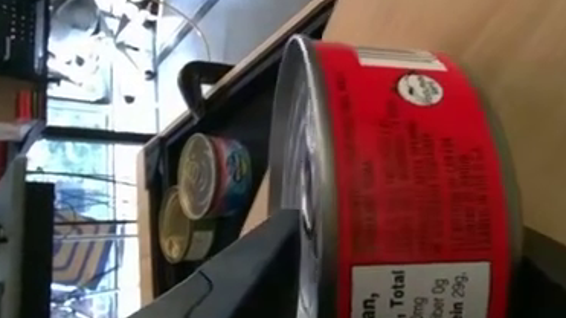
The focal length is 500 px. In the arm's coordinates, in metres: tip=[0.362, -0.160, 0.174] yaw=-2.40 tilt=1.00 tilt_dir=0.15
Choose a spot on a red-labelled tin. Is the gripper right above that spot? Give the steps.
Red-labelled tin: at (405, 225)
Spot straight below the gripper: (473, 225)
Offset right in the picture ~ 0.027 m (measured parallel to the ground, though from here the point appears left of the landing spot)
Offset up in the picture ~ 0.001 m
Picture right, in the arm's axes = (cos(yaw), sin(yaw)) = (cos(-2.40), sin(-2.40)) = (-0.737, -0.675)
Picture up, in the arm's axes = (-sin(yaw), cos(yaw)) = (0.675, -0.737)
Move = offset right * picture right + offset up * picture up = 0.027 * (-0.737, -0.675) + 0.001 * (0.675, -0.737) = (-0.019, -0.019) m
Goal = tip + move = (0.362, -0.160) + (-0.019, -0.019) = (0.343, -0.179) m
Distance to move = sqrt((-0.019)**2 + (-0.019)**2) = 0.027 m
Lined up (within 0.02 m)? 0.027 >= 0.02, so no
